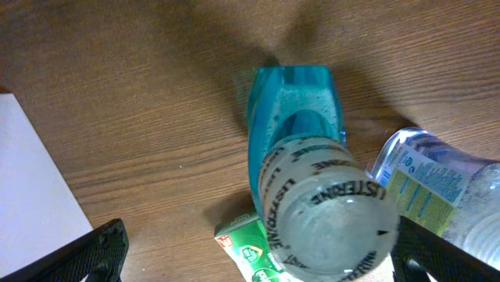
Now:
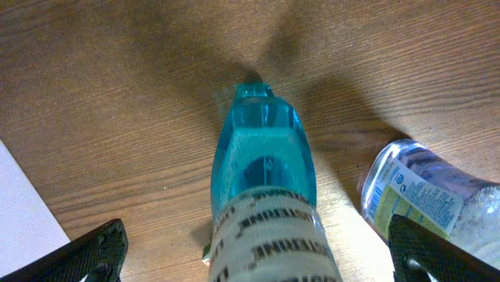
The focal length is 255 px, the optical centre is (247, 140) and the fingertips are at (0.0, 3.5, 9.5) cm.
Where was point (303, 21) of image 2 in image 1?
[322, 10]
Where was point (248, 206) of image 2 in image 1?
[296, 144]
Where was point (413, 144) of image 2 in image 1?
[420, 131]
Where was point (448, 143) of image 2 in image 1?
[453, 133]
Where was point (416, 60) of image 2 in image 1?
[427, 51]
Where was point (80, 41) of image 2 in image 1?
[108, 20]
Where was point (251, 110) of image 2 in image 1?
[291, 71]
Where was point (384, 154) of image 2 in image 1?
[393, 140]
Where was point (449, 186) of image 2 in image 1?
[456, 164]
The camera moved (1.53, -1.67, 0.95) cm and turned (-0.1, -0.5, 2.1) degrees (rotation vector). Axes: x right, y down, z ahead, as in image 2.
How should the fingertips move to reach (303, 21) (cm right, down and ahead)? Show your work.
In image 1: (322, 10)
Lens distortion: small
Without the rotation = (322, 10) rotated by (0.1, 0.5, -2.1) degrees = (320, 6)
Shift in x = 320 - 303 = 17 px
Pixels from centre = 320 - 247 = 73 px
Depth = (focal length × move right - pixels from centre × move ahead) / shift = (255 × 1.53 - 73 × 0.95) / 17 = (390.15 - 69.35) / 17 = 320.8 / 17 = 18.9 cm
Right of the camera = (x - centre x) × depth / focal length = (303 - 247) × 18.9 / 255 = 4.2 cm
Down from the camera = (y - centre y) × depth / focal length = (21 - 140) × 18.9 / 255 = -8.8 cm
From the fingertips = (right, down, depth) - fingertips = (4.2, -8.8, 18.9) - (0.0, 3.5, 9.5) = (4.2, -12.3, 9.4) cm
Between the fingers? no
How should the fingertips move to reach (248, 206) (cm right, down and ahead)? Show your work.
In image 1: (296, 144)
Lens distortion: small
Without the rotation = (296, 144) rotated by (0.1, 0.5, -2.1) degrees = (298, 142)
Shift in y = 142 - 206 = -64 px
Pixels from centre = 142 - 140 = 2 px
Depth = (focal length × move down - pixels from centre × move ahead) / shift = (255 × (-1.67) - 2 × 0.95) / (-64) = (-425.85 - 1.9) / (-64) = -427.75 / (-64) = 6.7 cm
Right of the camera = (x - centre x) × depth / focal length = (248 - 247) × 6.7 / 255 = 0.0 cm
Down from the camera = (y - centre y) × depth / focal length = (206 - 140) × 6.7 / 255 = 1.7 cm
From the fingertips = (right, down, depth) - fingertips = (0.0, 1.7, 6.7) - (0.0, 3.5, 9.5) = (0.0, -1.8, -2.8) cm
Between the fingers? no
